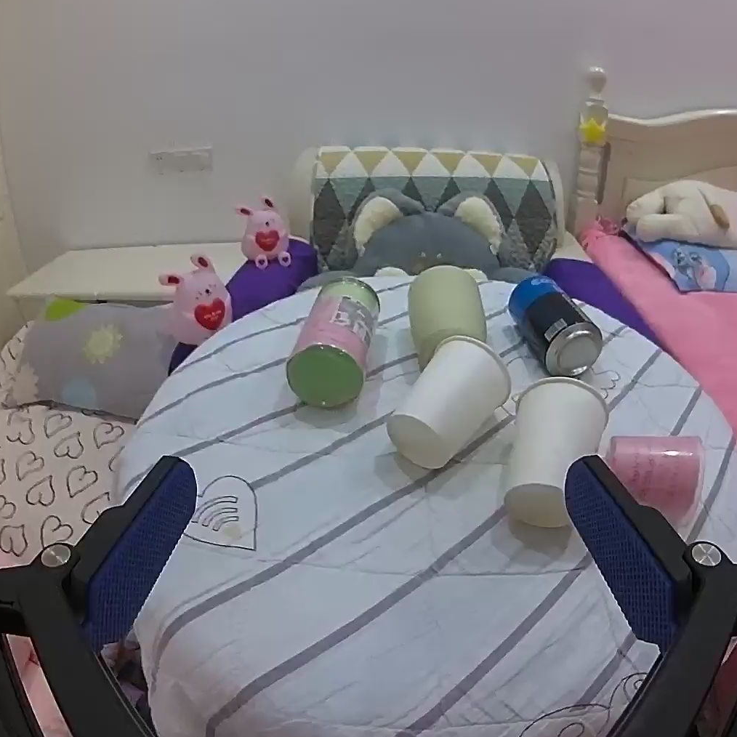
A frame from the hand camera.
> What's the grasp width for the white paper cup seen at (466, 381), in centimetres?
approx. 5.6 centimetres
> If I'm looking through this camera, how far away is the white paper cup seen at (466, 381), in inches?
approx. 12.7 inches
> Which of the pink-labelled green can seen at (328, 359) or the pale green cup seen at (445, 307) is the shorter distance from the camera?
the pink-labelled green can
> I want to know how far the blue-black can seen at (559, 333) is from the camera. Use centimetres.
approx. 39.4 centimetres
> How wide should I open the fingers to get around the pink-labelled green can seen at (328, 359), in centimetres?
approx. 5.9 centimetres
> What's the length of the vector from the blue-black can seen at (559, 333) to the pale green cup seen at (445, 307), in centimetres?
approx. 11.0 centimetres
